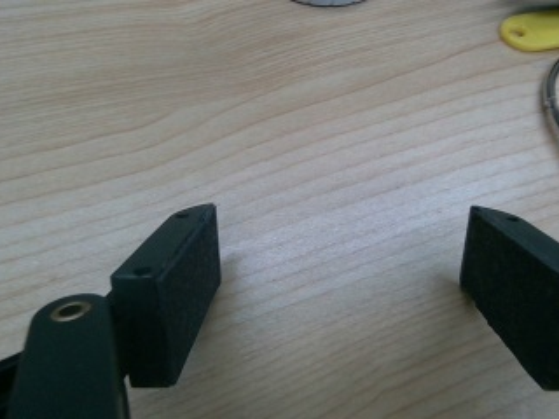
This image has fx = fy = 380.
<question>Which one is closer up, the point at 271,254 or the point at 84,388? Tell me briefly.</question>
<answer>The closer one is the point at 84,388.</answer>
<question>I want to know how far the point at 313,367 is from the camera. Tell me briefly.</question>
<answer>Depth: 9.6 centimetres.</answer>
<question>Is the point at 346,245 at less than 17 centimetres from the camera? Yes or no?</question>
<answer>Yes</answer>
